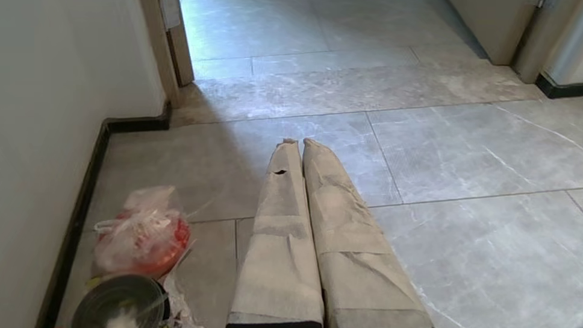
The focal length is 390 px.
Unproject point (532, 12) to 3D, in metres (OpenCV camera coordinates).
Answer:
(0.758, -0.478, 1.283)

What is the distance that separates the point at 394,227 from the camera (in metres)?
0.918

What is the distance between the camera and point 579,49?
1187 mm

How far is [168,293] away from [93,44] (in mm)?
660

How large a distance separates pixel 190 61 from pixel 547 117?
1.119 meters

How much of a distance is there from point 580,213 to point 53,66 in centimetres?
126.5

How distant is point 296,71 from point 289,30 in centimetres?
31.7

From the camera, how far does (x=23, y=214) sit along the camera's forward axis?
68.0cm

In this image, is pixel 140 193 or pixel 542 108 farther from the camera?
pixel 542 108

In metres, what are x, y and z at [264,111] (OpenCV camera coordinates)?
(-0.089, -0.163, 1.226)

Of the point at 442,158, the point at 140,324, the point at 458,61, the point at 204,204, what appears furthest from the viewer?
the point at 458,61

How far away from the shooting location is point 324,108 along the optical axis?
1.242 m

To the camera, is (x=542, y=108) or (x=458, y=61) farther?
(x=458, y=61)

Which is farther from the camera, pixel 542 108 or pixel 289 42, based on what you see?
pixel 289 42

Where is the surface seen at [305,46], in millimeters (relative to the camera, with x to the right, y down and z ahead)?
(49, -455, 1530)

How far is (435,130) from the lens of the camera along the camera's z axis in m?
1.168

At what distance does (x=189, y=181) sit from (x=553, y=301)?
2.782 feet

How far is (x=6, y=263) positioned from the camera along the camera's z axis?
2.031 ft

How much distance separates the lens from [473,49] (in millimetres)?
1509

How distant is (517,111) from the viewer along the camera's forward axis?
1236mm

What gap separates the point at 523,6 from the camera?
4.177ft

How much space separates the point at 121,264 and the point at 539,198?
981mm

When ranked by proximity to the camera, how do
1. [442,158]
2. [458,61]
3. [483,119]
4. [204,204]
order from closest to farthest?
[204,204], [442,158], [483,119], [458,61]
